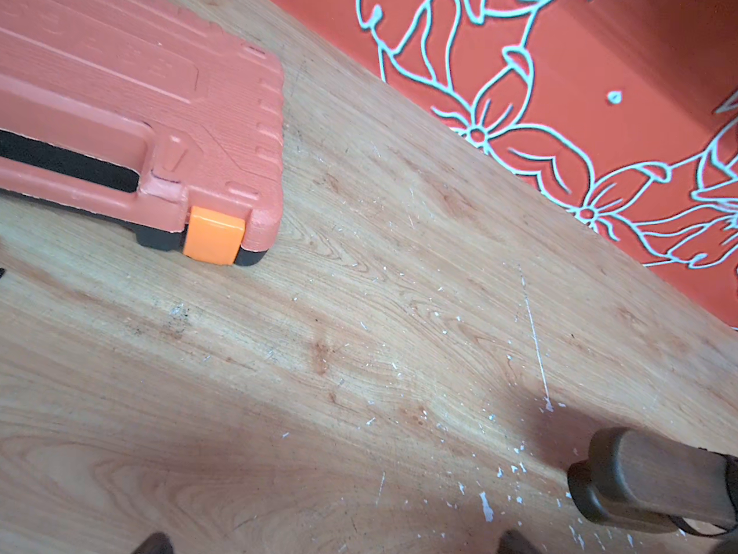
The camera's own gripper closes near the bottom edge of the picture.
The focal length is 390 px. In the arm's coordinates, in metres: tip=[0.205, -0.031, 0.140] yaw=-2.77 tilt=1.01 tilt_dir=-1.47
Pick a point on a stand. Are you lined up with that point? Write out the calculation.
Stand: pixel (660, 481)
Where the gripper would land if lowered vertically: (234, 550)
Offset right in the picture: about 0.249 m
Offset up in the picture: about 0.036 m
Picture right, in the arm's axes = (cos(yaw), sin(yaw)) = (cos(-2.77), sin(-2.77)) = (-0.932, -0.363)
Picture up, in the arm's axes = (-sin(yaw), cos(yaw)) = (0.363, -0.932)
Move = offset right * picture right + offset up * picture up = 0.249 * (-0.932, -0.363) + 0.036 * (0.363, -0.932) = (-0.219, -0.124) m
Target = tip + move = (0.205, -0.031) + (-0.219, -0.124) = (-0.014, -0.155) m
Length of the move = sqrt((-0.219)^2 + (-0.124)^2) = 0.252 m
Lined up (within 0.02 m)? 0.252 >= 0.02, so no
